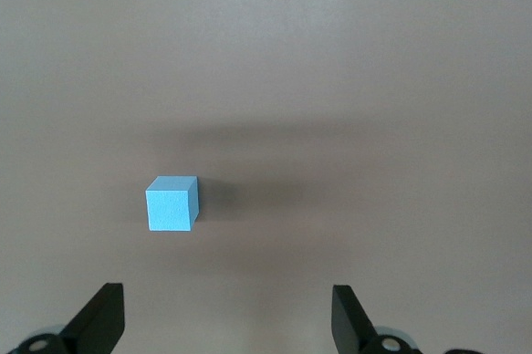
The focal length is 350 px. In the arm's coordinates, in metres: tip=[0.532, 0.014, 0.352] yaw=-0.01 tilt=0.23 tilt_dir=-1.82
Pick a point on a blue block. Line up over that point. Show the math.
Blue block: pixel (172, 194)
Spot straight below the gripper: (258, 123)
Error right in the picture: about -0.114 m
Error up in the picture: about -0.083 m
Picture right, in the arm's axes = (cos(yaw), sin(yaw)) = (cos(-0.01), sin(-0.01)) = (1.000, -0.010)
Picture up, in the arm's axes = (-sin(yaw), cos(yaw)) = (0.010, 1.000)
Move = error right * picture right + error up * picture up = -0.114 * (1.000, -0.010) + (-0.083) * (0.010, 1.000) = (-0.115, -0.082) m
Target = tip + move = (0.532, 0.014) + (-0.115, -0.082) = (0.417, -0.068) m
Length of the move = sqrt((-0.115)^2 + (-0.082)^2) = 0.141 m
Lined up before moving (within 0.02 m)? 0.141 >= 0.02, so no
